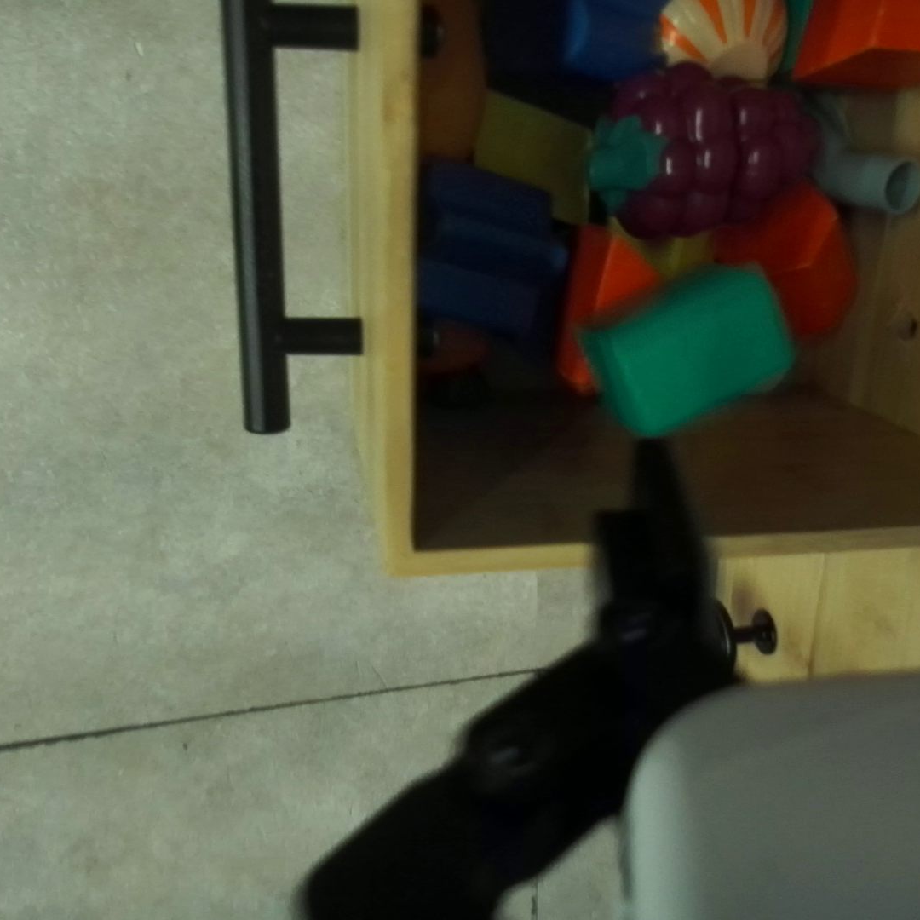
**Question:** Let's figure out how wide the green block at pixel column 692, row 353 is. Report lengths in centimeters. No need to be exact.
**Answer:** The green block at pixel column 692, row 353: about 4 cm.

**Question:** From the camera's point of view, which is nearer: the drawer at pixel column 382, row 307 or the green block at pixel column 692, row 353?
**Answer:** That would be the drawer.

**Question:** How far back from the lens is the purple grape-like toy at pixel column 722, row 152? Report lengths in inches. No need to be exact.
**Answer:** The camera is 10 in from the purple grape-like toy at pixel column 722, row 152.

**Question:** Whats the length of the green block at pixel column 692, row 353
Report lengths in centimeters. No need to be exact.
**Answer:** About 5 cm, I think.

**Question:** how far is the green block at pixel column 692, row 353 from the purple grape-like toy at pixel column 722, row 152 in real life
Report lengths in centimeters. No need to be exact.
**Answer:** Just about 6 cm.

